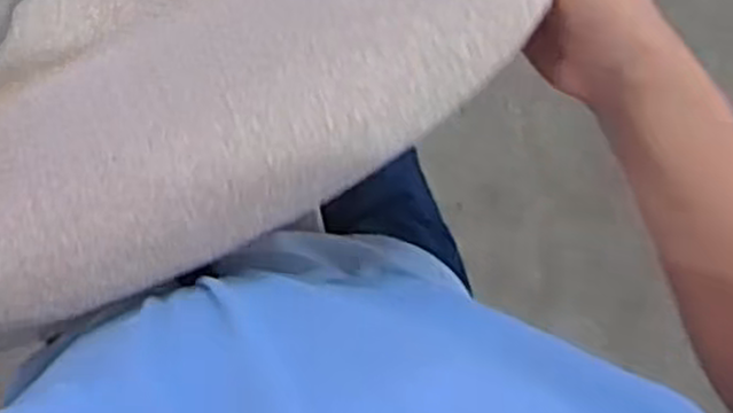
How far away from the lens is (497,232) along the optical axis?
1.53 m

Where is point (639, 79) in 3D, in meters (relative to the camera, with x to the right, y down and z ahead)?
(0.133, -0.066, 0.457)

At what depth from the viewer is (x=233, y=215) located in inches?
16.87

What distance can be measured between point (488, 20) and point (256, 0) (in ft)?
0.47

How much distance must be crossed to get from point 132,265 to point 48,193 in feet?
0.21

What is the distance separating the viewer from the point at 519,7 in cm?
43.7

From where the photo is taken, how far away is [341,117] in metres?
0.43

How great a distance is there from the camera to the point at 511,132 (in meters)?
1.44

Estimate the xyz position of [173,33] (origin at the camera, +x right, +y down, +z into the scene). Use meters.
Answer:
(-0.120, -0.108, 0.504)

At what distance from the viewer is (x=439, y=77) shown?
435mm

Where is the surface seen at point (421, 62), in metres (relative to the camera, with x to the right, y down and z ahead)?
(0.026, -0.073, 0.429)

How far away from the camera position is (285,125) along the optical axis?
0.43m

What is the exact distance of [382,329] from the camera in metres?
0.36

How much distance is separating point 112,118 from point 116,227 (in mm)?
75

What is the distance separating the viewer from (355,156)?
17.20 inches
